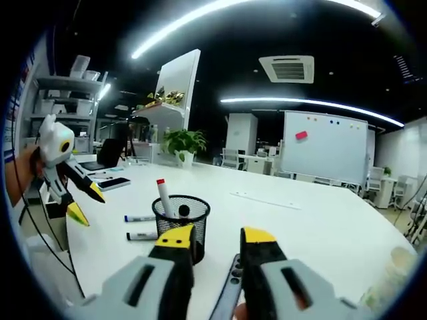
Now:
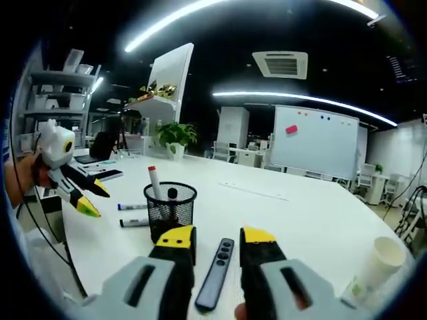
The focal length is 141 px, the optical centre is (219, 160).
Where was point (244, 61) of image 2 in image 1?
[251, 67]
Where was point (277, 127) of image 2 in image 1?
[287, 133]
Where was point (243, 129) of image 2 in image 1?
[251, 135]
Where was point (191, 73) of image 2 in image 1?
[198, 80]
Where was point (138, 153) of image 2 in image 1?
[146, 161]
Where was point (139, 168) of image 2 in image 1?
[147, 176]
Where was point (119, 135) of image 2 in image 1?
[127, 141]
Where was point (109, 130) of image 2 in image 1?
[117, 137]
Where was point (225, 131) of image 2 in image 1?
[233, 138]
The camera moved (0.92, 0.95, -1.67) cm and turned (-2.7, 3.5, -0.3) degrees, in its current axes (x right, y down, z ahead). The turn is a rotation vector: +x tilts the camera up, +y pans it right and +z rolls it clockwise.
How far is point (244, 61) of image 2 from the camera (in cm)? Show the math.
Same point in image 1: (251, 67)
Lens distortion: too large to triangulate
Depth ≈ 235.6 cm
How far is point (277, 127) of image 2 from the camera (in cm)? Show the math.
Same point in image 1: (287, 133)
Lens distortion: too large to triangulate
Depth ≈ 123.0 cm
